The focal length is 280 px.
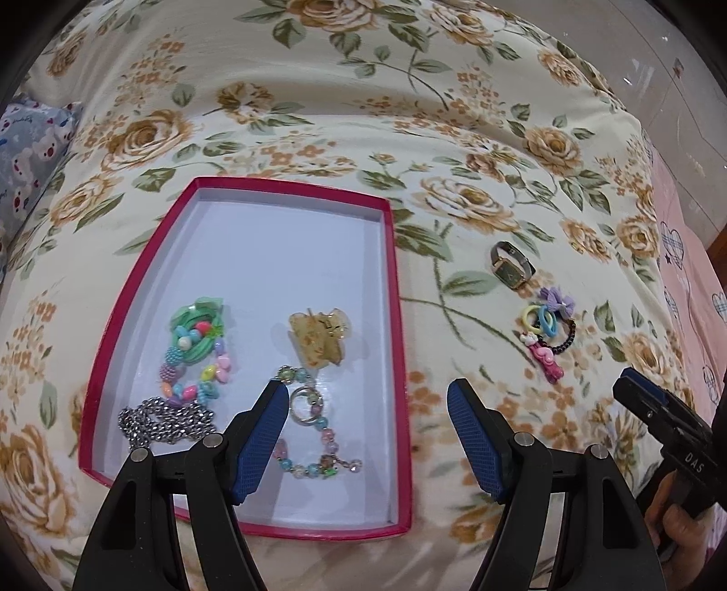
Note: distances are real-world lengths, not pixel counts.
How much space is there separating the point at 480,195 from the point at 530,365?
0.267 m

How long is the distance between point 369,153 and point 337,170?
7.4 centimetres

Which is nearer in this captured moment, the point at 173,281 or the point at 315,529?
the point at 315,529

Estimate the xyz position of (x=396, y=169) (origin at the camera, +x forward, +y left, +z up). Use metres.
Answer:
(0.360, -0.041, 0.201)

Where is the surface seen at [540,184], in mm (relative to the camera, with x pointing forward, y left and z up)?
(469, -366, 271)

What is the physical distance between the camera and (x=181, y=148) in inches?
12.54

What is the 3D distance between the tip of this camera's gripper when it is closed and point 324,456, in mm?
69

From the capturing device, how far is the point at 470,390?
10.2 centimetres

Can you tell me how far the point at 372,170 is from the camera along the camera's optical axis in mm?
350

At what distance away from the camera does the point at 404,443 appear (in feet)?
0.512

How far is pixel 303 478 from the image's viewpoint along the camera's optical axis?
0.492 feet

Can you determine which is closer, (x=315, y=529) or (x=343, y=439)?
(x=315, y=529)

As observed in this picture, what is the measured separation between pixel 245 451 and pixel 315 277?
0.591 feet

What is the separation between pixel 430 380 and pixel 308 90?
494 millimetres

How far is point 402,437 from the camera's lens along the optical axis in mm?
160

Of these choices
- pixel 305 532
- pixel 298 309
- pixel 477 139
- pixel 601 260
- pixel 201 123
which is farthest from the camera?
pixel 477 139

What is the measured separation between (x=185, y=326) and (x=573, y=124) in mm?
870

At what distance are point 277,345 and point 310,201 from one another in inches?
6.35

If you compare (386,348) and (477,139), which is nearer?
(386,348)

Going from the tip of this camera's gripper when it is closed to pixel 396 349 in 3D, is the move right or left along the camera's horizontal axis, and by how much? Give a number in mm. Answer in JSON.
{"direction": "right", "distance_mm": 20}

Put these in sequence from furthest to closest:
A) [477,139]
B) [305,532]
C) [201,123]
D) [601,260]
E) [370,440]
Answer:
[477,139] > [601,260] > [201,123] > [370,440] > [305,532]

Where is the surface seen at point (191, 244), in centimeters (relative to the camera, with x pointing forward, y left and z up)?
(22.2, 16.8, 6.3)

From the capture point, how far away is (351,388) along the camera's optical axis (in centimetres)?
19.1

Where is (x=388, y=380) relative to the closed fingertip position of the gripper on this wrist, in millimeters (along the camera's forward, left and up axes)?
(68, -15, -15)

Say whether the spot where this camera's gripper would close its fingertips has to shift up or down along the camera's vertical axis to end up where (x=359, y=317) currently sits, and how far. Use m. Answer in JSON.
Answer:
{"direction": "up", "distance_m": 0.030}

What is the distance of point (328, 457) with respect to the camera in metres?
0.159

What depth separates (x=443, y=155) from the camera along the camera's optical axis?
1.369 ft
